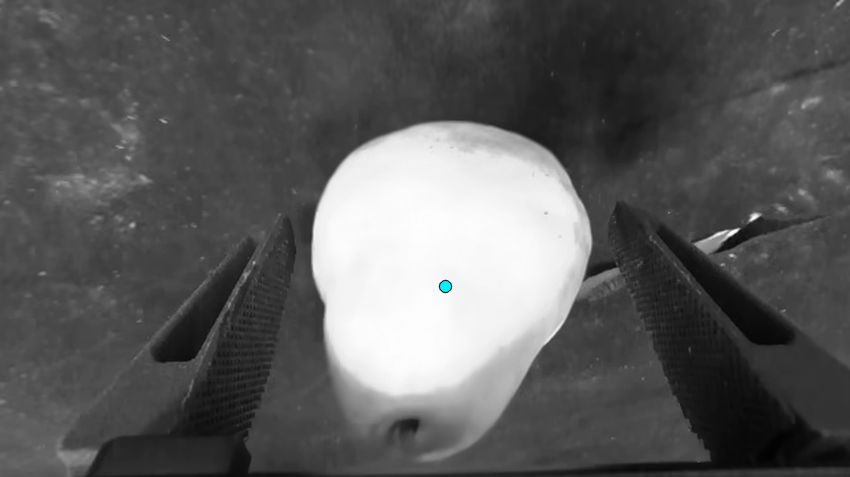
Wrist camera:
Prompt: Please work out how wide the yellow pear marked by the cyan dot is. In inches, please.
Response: 2.2 in

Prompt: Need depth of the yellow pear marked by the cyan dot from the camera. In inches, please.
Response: 2.9 in

